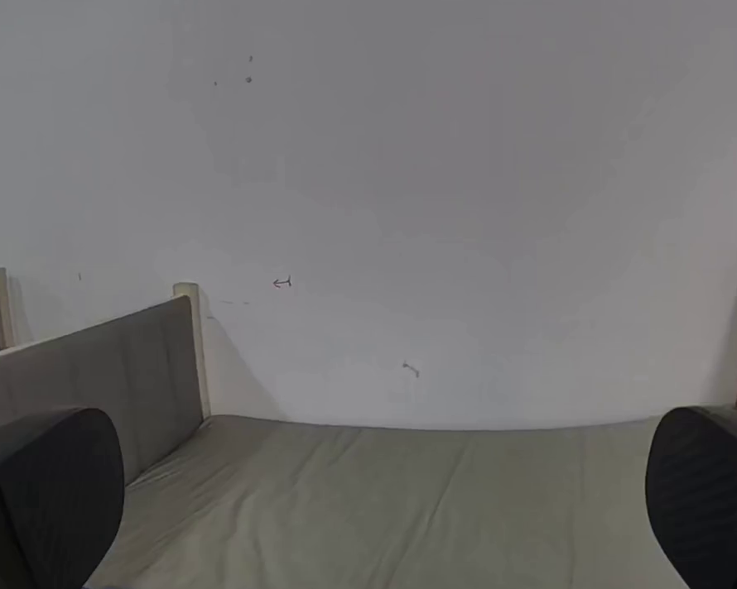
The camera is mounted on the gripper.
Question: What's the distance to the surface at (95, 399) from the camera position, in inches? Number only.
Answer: 33.8

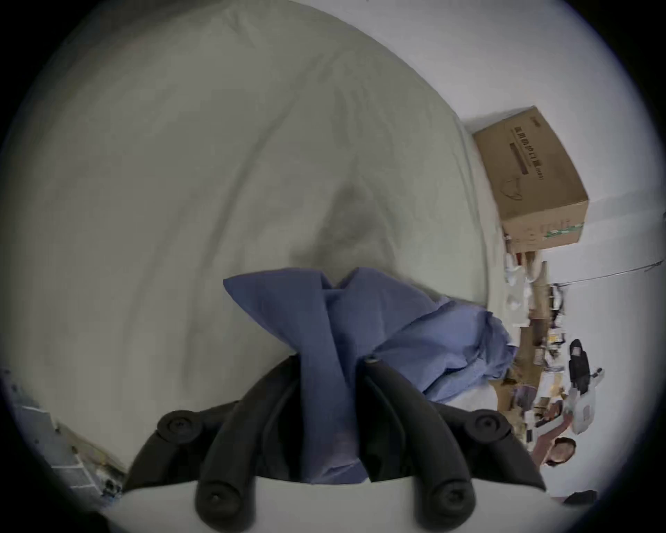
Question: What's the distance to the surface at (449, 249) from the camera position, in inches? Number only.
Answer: 12.4

